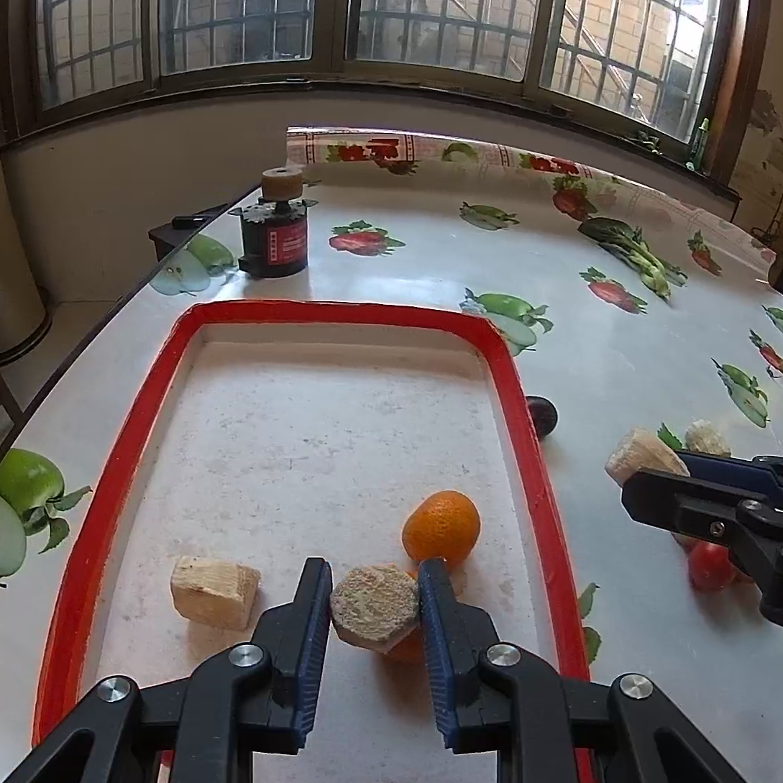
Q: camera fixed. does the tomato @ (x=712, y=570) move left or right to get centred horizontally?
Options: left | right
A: left
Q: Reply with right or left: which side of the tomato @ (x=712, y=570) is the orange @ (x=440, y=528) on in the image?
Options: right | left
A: left
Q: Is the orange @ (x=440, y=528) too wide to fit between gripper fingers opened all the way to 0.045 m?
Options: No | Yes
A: No
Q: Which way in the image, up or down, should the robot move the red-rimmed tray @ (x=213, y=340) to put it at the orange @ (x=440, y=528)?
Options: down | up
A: down
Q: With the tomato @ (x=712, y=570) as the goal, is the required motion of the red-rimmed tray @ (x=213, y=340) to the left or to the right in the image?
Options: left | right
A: right
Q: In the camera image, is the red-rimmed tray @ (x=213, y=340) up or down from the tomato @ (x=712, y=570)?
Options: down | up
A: up
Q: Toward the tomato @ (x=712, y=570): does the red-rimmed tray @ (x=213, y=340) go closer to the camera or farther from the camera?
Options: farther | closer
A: closer
